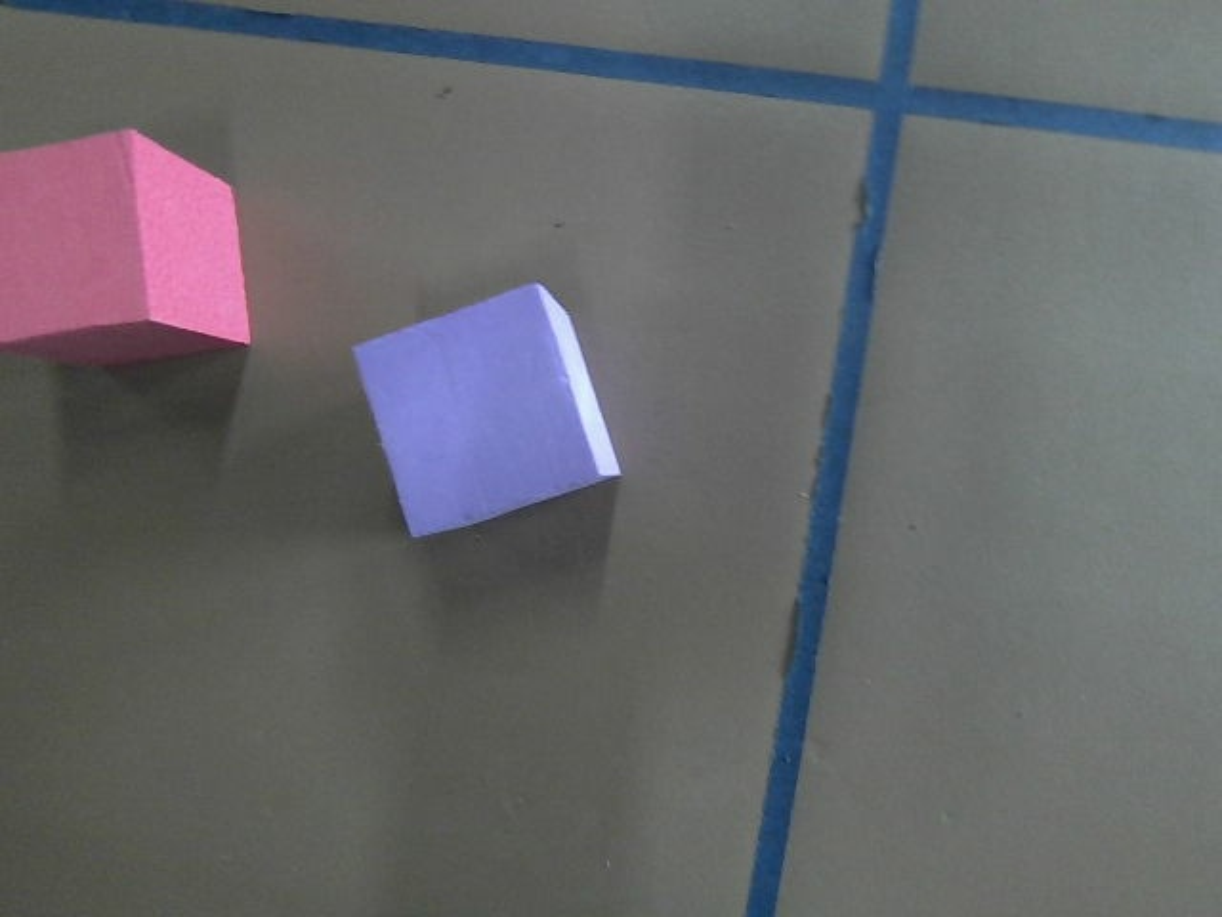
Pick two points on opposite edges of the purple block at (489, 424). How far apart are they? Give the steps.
Physical size ≈ 6.1 cm
Edge pixels: (453, 312), (517, 508)
Size in pixels = √((517 − 453)² + (508 − 312)²) = 206 px
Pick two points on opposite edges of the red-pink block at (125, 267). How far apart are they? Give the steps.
Physical size ≈ 8.0 cm
Edge pixels: (125, 130), (125, 360)
Size in pixels = 360 − 130 = 230 px
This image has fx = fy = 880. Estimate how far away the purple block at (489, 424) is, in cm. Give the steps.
Depth = focal length × physical size ÷ size in pixels = 880 × 6.1 ÷ 206 = 26.1 cm
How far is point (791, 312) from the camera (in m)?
0.311
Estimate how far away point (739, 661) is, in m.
0.312
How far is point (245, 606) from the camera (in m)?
0.329
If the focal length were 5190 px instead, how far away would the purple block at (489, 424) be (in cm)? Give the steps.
Depth = focal length × physical size ÷ size in pixels = 5190 × 6.1 ÷ 206 = 153.7 cm
